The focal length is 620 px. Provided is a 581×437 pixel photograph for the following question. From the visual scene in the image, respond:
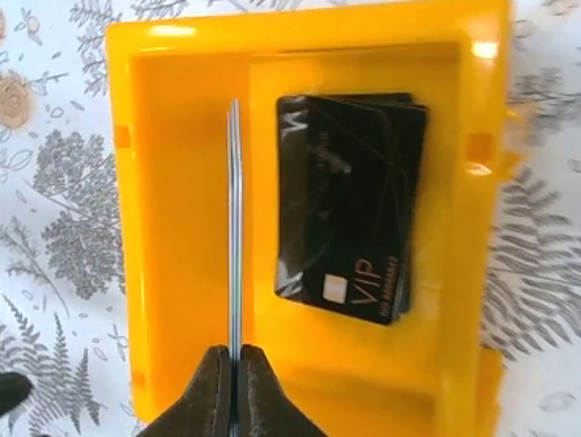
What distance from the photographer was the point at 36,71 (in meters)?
0.31

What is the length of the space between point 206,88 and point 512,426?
0.18 meters

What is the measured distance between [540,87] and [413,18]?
84 millimetres

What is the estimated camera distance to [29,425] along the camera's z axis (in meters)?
0.38

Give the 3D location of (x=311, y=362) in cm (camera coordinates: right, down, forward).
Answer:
(1.0, 6.5, 27.6)

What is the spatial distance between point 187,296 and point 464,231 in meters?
0.11

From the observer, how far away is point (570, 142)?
0.22m

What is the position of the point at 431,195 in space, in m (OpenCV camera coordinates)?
(0.052, -0.008, 0.237)

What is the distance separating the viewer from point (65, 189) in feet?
1.06

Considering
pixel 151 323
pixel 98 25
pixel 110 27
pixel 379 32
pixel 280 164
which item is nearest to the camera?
pixel 379 32

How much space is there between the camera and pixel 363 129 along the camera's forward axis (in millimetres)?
240

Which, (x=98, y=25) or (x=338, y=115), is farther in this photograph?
(x=98, y=25)

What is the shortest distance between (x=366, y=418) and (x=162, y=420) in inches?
7.36

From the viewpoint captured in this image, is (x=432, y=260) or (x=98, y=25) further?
(x=98, y=25)

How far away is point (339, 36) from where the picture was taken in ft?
0.54

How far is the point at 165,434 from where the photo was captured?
86 mm

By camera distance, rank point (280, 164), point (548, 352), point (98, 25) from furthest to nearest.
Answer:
1. point (98, 25)
2. point (280, 164)
3. point (548, 352)

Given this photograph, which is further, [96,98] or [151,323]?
[96,98]

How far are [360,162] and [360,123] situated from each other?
15 mm

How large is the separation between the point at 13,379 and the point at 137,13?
168 millimetres

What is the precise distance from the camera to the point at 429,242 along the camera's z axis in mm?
242

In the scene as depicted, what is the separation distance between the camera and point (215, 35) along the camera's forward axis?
0.589 feet

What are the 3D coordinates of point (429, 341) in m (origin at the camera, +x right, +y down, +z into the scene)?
(0.056, 0.050, 0.250)
